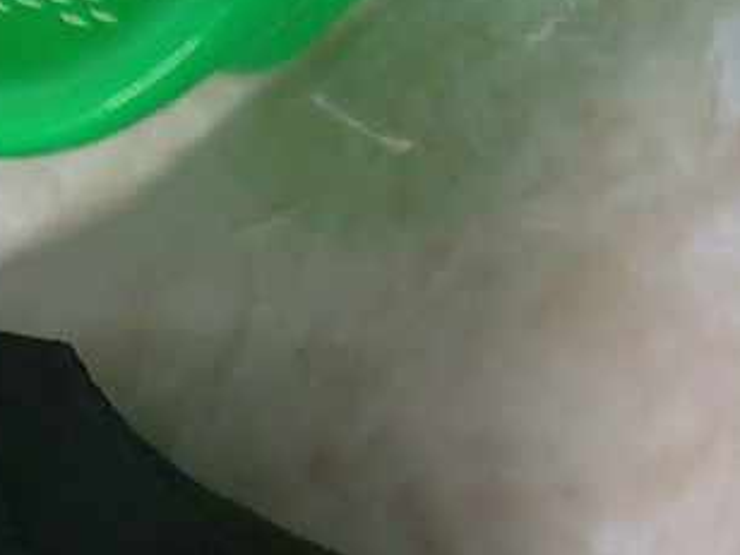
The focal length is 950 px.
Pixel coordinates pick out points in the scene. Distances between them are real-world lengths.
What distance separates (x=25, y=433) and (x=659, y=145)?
0.606 feet

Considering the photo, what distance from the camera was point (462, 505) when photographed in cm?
23.7

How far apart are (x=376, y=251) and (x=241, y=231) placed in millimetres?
39

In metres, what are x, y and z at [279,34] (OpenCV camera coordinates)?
(-0.020, -0.055, 0.224)

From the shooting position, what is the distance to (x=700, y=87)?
223 millimetres

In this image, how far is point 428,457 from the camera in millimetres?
241

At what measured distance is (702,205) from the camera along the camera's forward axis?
8.70 inches

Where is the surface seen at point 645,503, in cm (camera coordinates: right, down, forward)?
(6.7, 5.5, 22.2)

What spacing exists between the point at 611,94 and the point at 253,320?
4.32 inches

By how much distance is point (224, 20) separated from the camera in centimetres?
15.9

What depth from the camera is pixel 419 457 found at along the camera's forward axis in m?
0.242

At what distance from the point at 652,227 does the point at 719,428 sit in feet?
0.166

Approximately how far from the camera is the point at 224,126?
0.265 m

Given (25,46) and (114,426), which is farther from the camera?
(114,426)

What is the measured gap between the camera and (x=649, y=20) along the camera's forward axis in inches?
8.95

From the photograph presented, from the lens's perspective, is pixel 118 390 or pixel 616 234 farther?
pixel 118 390

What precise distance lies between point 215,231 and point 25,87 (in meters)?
0.099

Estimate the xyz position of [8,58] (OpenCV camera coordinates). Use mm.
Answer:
(-69, -41, 189)

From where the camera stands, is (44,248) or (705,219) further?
(44,248)

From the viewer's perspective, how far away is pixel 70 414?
0.258m

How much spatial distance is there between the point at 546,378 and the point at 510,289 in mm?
24
